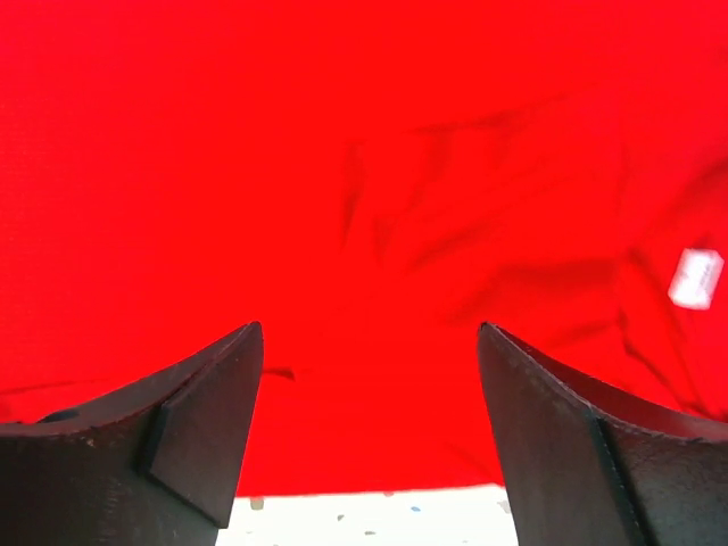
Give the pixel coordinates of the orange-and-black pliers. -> This photo doesn't show any orange-and-black pliers.
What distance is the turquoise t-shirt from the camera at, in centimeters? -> I can't answer that: there isn't a turquoise t-shirt in the photo.
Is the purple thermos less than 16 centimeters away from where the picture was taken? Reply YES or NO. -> I'd need a view that shows the purple thermos, and this one doesn't.
